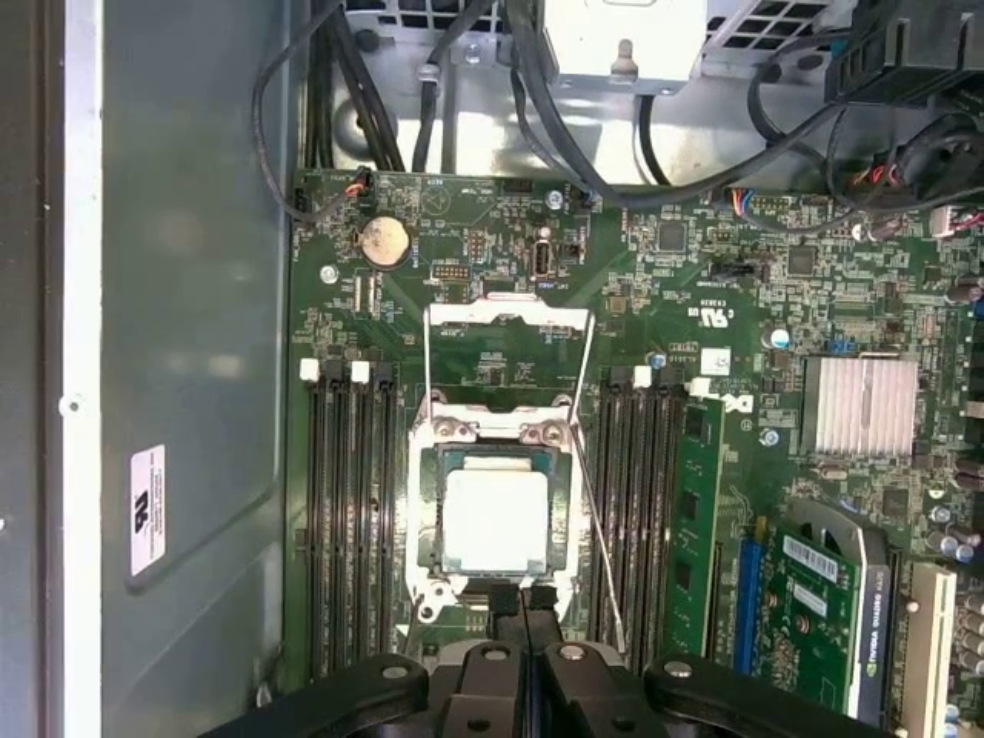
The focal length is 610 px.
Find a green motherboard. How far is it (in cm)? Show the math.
Position in the image: (681, 331)
Edges: (288, 429), (962, 453)
Size in pixels = √((962 − 288)² + (453 − 429)²) = 674 px
True size ≈ 30.2 cm
Depth = focal length × true size / size in pixels = 610 × 30.2 / 674 = 27.3 cm
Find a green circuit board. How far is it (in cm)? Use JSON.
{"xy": [688, 291], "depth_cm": 26.6}
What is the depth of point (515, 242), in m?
0.262
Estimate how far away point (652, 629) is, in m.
0.272
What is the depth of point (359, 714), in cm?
9.3
